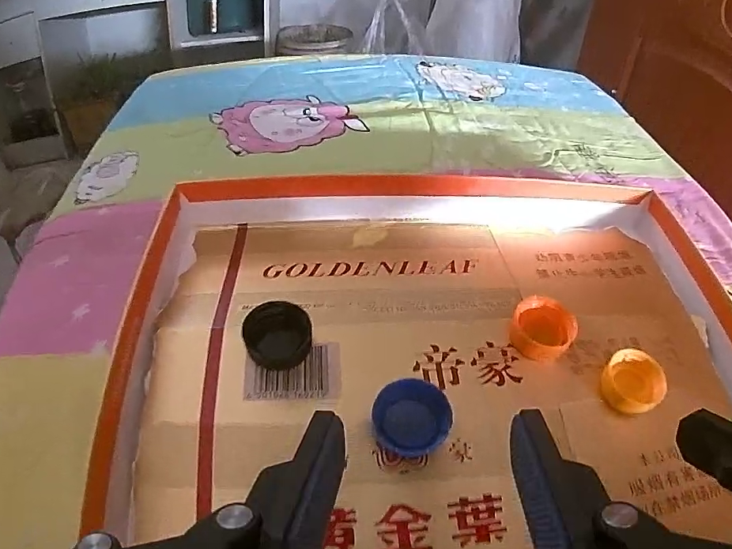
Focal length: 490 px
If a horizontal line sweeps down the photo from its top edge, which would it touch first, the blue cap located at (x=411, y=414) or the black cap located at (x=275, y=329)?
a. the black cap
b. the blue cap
a
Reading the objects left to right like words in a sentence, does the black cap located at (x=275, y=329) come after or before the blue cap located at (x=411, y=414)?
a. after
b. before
b
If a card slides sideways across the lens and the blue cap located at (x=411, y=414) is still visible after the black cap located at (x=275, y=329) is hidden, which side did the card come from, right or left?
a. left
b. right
a
